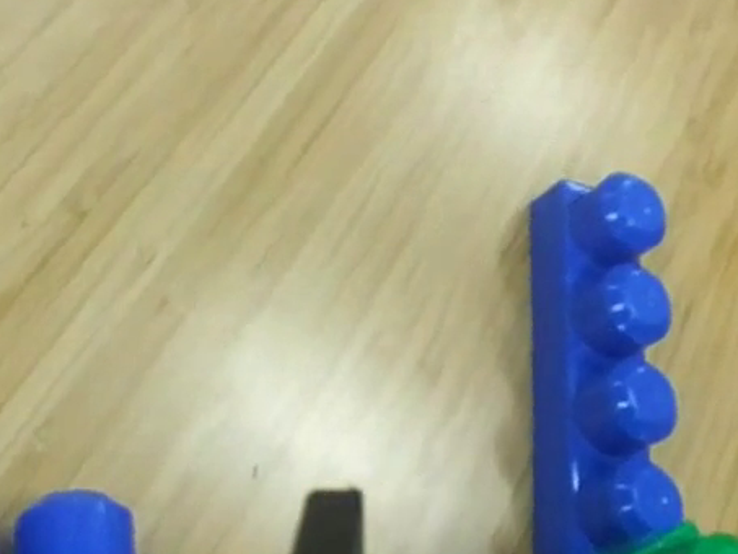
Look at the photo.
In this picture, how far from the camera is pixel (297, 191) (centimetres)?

36.1 cm.

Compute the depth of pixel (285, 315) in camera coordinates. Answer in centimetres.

34.3 cm.

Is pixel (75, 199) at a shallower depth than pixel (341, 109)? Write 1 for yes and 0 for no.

1

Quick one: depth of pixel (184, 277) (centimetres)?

33.3 cm.

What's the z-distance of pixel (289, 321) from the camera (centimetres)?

34.2 cm.

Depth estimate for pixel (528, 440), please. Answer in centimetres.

36.3 cm.

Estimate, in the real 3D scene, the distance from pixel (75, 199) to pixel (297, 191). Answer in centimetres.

6.5 cm.

